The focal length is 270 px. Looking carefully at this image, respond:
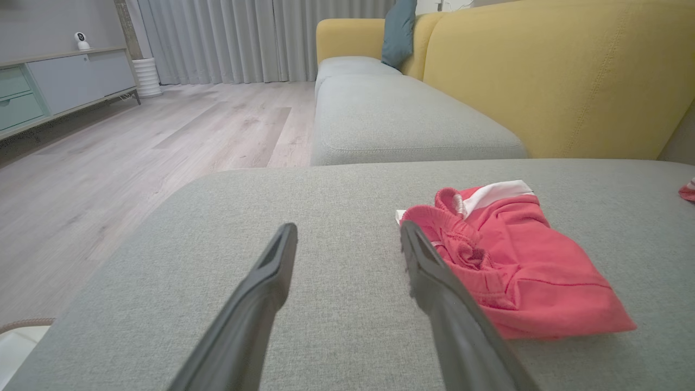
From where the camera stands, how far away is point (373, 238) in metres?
0.291

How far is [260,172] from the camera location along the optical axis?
463 mm

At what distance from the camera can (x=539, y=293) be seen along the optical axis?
0.603 feet

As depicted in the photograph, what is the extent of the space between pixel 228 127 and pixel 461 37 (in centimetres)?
152.5

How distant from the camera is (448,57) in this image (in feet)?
3.950

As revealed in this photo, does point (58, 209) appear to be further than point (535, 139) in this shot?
Yes

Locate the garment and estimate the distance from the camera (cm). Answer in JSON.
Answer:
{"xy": [516, 257], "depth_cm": 21.4}

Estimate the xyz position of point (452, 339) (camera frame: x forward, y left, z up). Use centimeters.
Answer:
(6.7, -2.7, -3.4)

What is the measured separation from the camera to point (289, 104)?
2407 millimetres

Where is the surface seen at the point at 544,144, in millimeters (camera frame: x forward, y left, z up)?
(673, -510, 164)

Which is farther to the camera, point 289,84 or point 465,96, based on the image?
point 289,84

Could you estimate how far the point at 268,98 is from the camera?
264.2cm

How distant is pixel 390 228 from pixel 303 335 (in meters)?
0.150

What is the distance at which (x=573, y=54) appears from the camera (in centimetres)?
57.5

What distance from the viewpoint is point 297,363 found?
7.50 inches

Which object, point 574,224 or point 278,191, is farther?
point 278,191

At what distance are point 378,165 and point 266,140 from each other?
1.311 metres

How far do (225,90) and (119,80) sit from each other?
3.407ft
